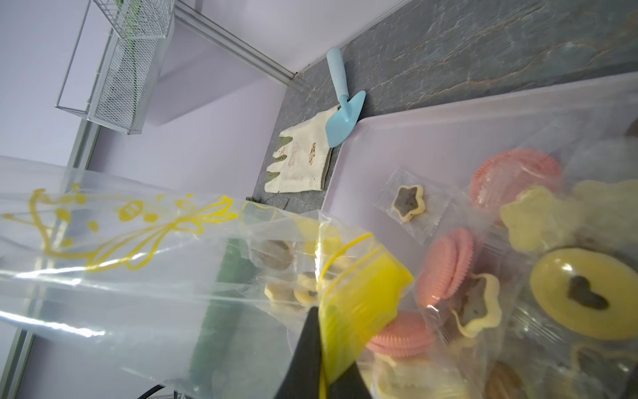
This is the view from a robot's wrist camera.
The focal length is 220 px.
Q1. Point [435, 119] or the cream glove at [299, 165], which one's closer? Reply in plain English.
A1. Closer: point [435, 119]

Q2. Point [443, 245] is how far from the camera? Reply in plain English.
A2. That's 14.2 centimeters.

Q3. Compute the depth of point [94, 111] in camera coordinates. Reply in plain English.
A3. Point [94, 111] sits about 40.2 centimeters away.

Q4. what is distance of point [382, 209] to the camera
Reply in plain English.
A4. I'd estimate 21.6 centimeters.

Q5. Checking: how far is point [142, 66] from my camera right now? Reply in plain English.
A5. Somewhere near 44.7 centimeters.

